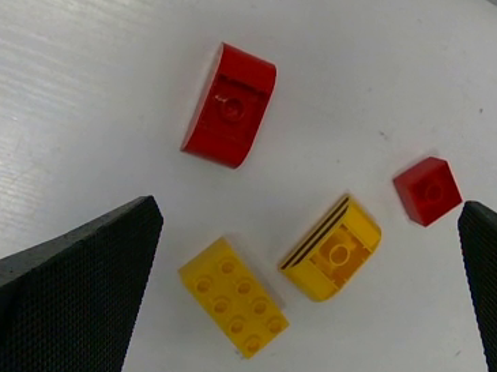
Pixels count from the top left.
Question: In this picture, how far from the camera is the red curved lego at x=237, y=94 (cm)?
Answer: ~28.3 cm

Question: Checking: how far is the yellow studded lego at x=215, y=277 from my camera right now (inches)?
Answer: ~11.4 in

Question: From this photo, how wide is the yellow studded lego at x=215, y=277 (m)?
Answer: ~0.030 m

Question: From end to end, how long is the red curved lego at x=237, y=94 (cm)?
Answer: ~5.9 cm

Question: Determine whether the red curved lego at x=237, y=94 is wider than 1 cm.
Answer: yes

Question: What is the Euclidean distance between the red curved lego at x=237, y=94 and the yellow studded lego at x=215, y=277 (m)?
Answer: ~0.100 m

